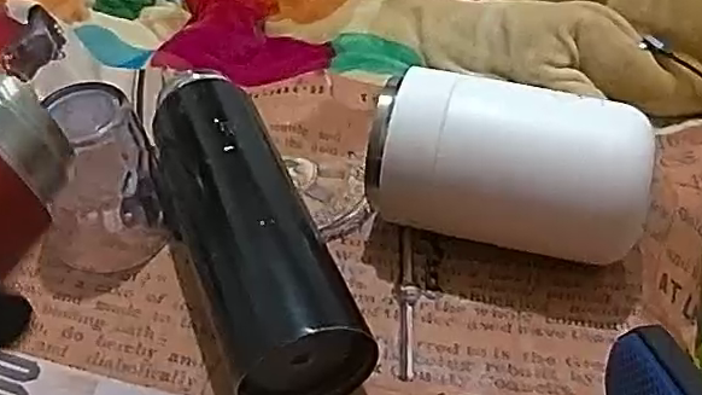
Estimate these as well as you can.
Q1. For someone standing behind the camera and facing the same way, is the black flask to their left or right of the white cup?
(A) right
(B) left
A1. B

Q2. Which way in the image would the white cup need to slide to cover the black flask, right or left?
(A) left
(B) right
A2. A

Q3. Trimming the image upward from its lower edge, which of the white cup or the black flask is the last to be trimmed off?
(A) the black flask
(B) the white cup
A3. B

Q4. With pixel rows counted downward from the top edge, which has the larger row number, the white cup or the black flask?
(A) the white cup
(B) the black flask
A4. B

